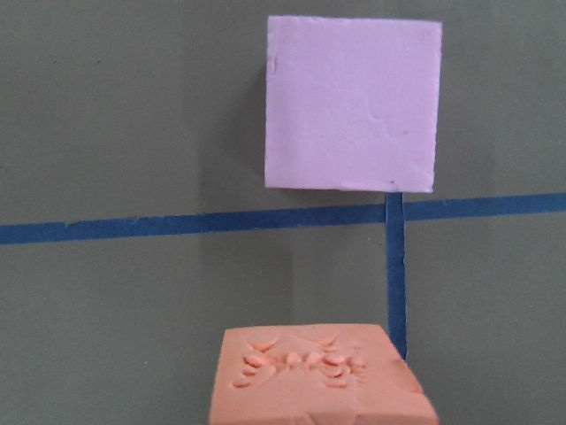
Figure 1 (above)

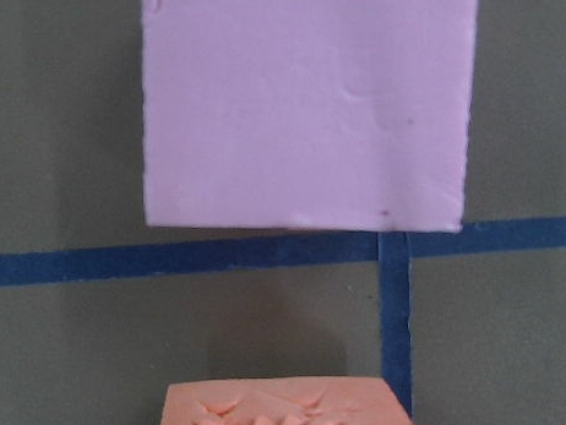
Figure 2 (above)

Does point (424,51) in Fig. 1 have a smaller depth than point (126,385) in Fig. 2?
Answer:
Yep.
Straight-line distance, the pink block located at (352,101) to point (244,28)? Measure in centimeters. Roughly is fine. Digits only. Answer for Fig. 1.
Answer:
8
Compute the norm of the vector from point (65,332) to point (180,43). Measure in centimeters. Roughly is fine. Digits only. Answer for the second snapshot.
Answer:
10
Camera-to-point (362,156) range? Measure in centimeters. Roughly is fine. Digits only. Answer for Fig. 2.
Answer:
11
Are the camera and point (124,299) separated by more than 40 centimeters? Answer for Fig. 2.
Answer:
Nope.
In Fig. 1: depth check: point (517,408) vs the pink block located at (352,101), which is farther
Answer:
point (517,408)
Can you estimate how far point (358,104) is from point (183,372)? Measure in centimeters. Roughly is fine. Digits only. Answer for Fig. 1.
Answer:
16
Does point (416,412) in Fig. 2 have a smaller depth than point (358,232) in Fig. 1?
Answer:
Yep.
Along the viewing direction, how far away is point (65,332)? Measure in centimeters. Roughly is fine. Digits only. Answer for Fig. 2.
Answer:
17
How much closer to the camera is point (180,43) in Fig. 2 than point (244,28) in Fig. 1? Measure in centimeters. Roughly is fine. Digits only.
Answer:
9
